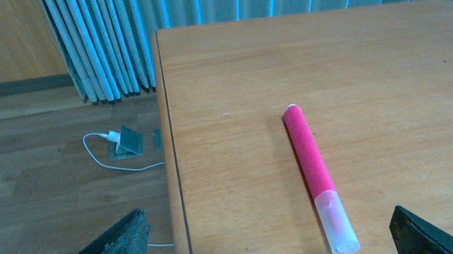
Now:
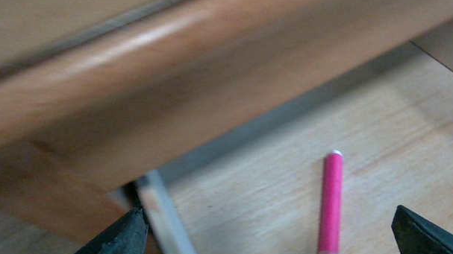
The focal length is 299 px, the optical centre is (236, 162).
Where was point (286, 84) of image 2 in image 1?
out of view
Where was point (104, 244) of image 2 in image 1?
on the gripper
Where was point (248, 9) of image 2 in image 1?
out of view
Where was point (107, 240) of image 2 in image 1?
on the gripper
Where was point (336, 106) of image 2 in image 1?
out of view
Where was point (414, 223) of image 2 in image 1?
on the gripper
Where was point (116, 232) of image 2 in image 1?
on the gripper
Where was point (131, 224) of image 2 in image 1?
on the gripper
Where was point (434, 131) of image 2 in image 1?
out of view
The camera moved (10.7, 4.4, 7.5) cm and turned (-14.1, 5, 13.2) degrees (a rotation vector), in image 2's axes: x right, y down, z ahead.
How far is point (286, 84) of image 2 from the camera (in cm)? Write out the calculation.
In image 1: out of view, so can't triangulate
Depth ≈ 17.2 cm
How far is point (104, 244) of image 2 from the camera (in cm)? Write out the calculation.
In image 1: it moves with the camera, so can't triangulate
Depth ≈ 7.8 cm
